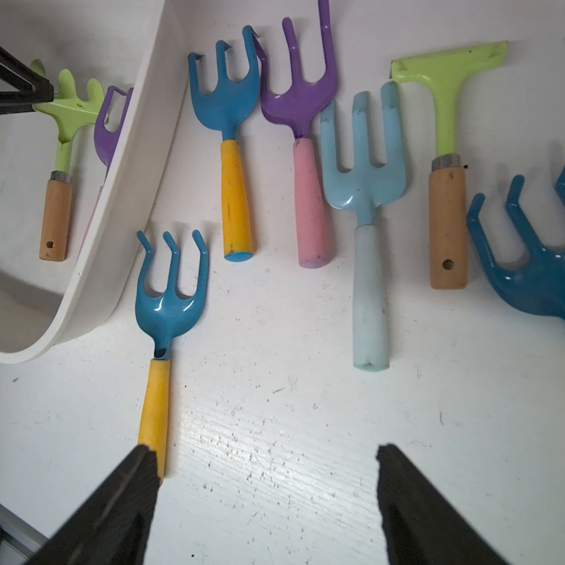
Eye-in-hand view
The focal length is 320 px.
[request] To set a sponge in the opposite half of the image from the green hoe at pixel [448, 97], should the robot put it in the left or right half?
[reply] left
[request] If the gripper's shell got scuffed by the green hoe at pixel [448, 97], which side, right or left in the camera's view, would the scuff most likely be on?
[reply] right
